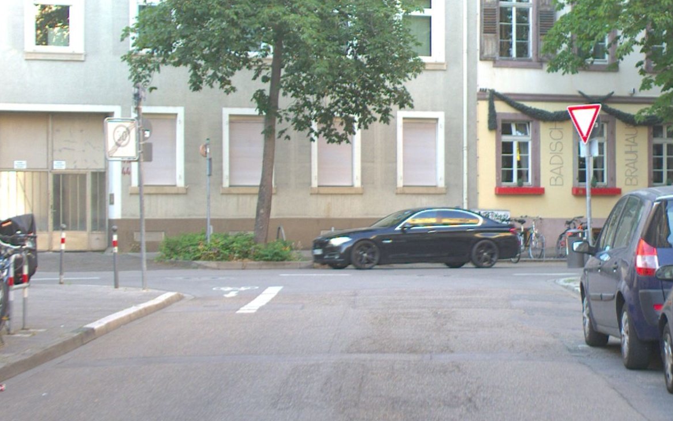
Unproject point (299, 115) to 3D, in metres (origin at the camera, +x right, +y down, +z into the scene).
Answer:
(-1.01, -2.56, 53.85)

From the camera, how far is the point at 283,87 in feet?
176

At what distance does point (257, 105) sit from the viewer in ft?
175

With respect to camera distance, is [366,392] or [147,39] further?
[147,39]

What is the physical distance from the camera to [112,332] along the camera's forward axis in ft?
75.2

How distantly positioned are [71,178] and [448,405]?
38.6m

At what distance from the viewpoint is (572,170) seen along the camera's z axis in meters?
56.8

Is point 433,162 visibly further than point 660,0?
Yes

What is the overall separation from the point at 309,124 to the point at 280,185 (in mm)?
6658

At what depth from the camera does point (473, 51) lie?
183 feet

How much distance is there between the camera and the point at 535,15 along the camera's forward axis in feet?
186

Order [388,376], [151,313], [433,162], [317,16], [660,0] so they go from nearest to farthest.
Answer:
[388,376] → [151,313] → [317,16] → [660,0] → [433,162]

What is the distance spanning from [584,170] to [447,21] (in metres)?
5.89

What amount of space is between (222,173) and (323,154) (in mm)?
2927

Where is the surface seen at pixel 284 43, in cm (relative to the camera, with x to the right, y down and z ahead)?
(-140, -450, 5370)

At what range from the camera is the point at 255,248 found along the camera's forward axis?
1840 inches

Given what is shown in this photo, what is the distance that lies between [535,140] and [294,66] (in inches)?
438

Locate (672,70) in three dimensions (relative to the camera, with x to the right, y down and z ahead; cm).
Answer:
(988, -407, 5790)

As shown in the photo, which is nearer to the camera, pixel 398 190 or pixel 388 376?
pixel 388 376

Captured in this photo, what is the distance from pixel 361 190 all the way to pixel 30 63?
967 centimetres

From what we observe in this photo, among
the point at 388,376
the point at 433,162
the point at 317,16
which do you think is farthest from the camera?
the point at 433,162

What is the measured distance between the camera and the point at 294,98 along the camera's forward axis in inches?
1883

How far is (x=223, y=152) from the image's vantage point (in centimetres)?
4680
